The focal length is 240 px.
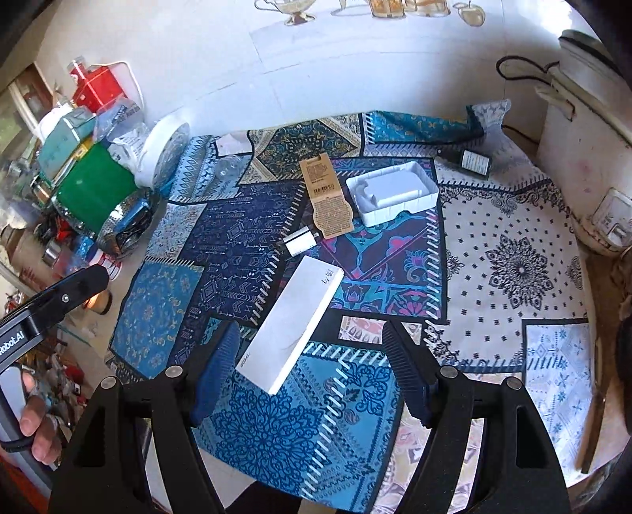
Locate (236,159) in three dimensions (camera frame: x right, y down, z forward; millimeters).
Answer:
(-160, -225, 487)

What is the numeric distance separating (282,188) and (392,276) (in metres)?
0.238

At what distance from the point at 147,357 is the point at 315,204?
336 millimetres

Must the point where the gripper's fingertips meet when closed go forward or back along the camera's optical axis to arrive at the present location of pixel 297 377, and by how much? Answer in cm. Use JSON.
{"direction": "forward", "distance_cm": 10.2}

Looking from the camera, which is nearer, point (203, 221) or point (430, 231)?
point (430, 231)

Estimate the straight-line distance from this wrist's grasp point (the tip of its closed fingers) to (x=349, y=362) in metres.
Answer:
0.121

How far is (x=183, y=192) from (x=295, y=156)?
0.262 m

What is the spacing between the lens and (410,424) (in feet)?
0.572

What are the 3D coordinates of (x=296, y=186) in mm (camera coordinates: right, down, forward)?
(-21, -125, 390)

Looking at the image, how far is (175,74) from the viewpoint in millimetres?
356

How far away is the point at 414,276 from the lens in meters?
0.253

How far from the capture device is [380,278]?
26.3 centimetres

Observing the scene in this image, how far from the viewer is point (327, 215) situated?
28.6 cm

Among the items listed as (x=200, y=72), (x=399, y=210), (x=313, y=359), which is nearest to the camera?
(x=313, y=359)

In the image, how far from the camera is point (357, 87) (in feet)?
1.105

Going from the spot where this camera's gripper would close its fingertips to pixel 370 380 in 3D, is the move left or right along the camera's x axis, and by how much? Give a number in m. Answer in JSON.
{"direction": "right", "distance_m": 0.057}

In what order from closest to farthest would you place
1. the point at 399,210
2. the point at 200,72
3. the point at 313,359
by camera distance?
the point at 313,359
the point at 399,210
the point at 200,72

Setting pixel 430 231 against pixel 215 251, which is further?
pixel 215 251

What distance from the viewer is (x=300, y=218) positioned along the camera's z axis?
13.65 inches

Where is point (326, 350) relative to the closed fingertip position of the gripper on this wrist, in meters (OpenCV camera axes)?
(0.017, 0.054, 0.109)

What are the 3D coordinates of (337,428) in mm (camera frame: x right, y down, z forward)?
(27, 159, 192)

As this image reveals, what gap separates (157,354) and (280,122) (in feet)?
1.569

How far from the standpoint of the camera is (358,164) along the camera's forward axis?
0.377m

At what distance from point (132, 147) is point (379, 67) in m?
0.514

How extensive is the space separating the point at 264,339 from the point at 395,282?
0.153 meters

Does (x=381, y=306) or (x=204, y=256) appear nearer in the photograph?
(x=381, y=306)

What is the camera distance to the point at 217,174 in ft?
1.602
